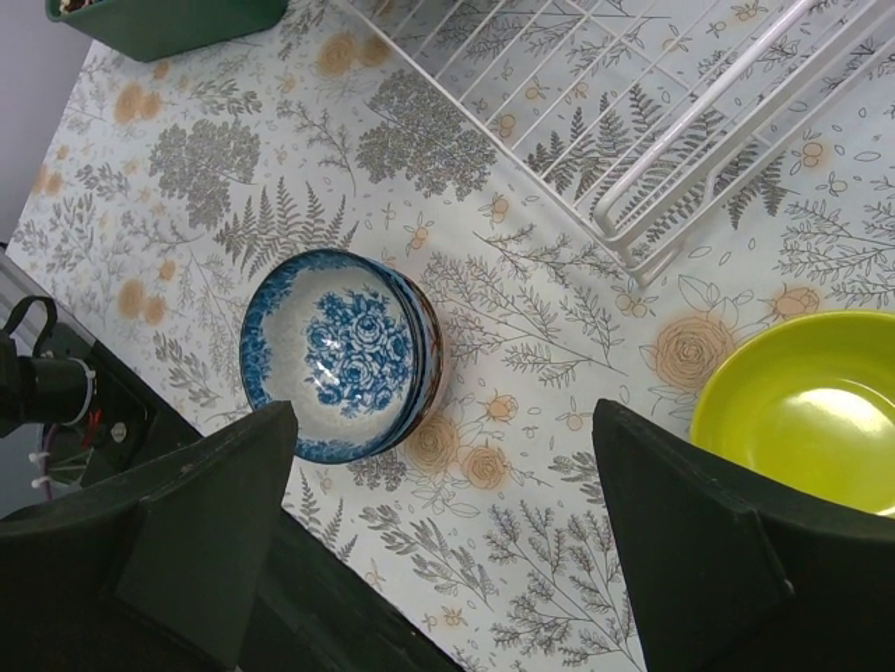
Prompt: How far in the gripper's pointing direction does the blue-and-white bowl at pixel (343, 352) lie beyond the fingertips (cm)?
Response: That'd be 14.0 centimeters.

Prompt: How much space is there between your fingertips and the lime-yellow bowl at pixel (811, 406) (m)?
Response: Around 0.193 meters to the lime-yellow bowl at pixel (811, 406).

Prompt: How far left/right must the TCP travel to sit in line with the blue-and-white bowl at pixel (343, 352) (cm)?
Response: That's 6.6 centimeters left.

